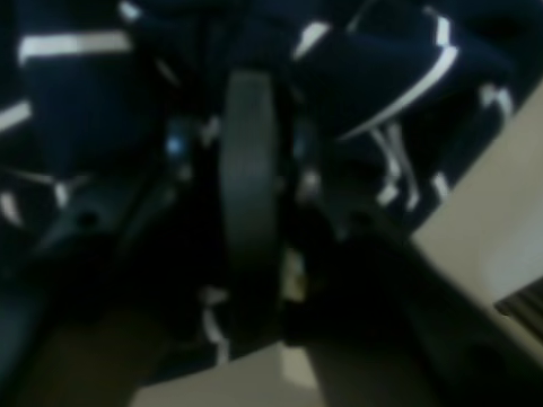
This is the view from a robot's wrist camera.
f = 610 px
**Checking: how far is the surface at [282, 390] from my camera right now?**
Estimated at 19.9 centimeters.

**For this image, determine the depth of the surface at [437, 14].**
Roughly 14.2 centimeters.

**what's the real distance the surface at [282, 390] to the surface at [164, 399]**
3.7 centimeters

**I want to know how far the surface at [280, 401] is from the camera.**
I'd say 20.0 centimeters.

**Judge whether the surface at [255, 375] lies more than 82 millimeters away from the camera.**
yep

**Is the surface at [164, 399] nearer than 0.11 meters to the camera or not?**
nope

